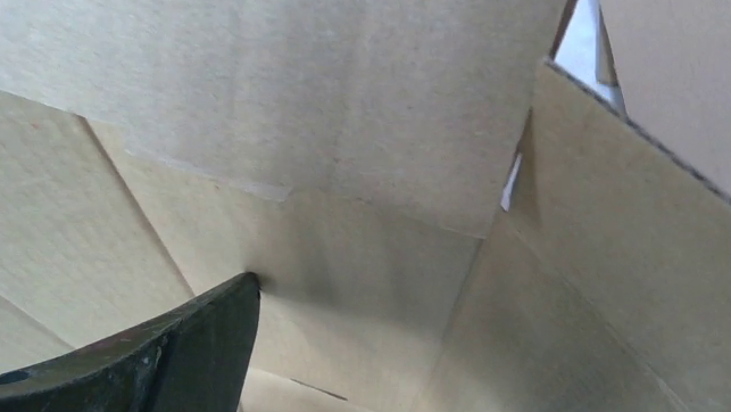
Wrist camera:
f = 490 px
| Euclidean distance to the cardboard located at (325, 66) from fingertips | 0.080m |
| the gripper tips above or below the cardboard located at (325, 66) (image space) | below |
